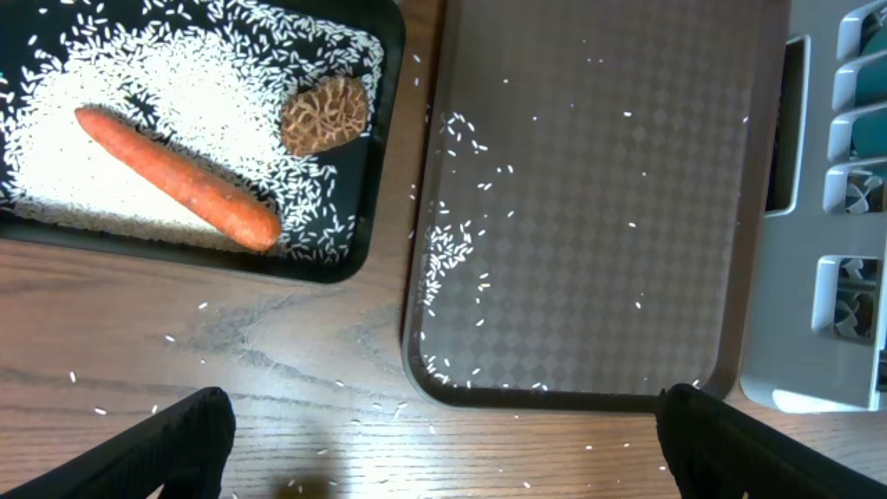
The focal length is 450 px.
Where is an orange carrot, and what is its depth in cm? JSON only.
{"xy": [232, 212], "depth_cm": 27.4}
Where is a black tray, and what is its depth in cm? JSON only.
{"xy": [611, 257], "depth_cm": 36.8}
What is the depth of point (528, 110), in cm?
34.6
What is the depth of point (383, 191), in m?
0.324
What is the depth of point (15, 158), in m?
0.269
